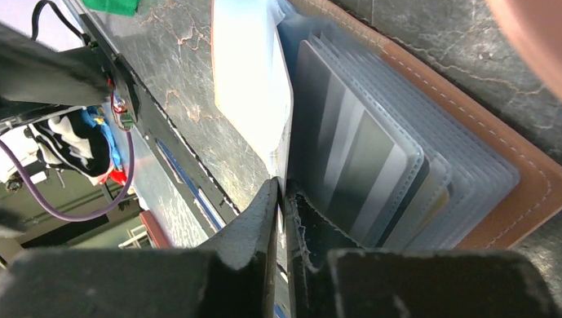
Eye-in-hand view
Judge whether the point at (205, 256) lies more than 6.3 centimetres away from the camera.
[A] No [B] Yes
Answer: A
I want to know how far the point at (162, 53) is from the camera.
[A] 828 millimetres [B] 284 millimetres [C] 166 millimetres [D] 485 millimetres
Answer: B
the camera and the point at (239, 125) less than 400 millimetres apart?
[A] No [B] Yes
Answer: B
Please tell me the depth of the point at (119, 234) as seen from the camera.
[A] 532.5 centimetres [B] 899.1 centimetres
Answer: A
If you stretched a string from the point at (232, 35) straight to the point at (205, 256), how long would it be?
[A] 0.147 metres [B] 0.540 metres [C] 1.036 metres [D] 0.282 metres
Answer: A
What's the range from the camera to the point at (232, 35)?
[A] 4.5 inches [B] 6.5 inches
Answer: B
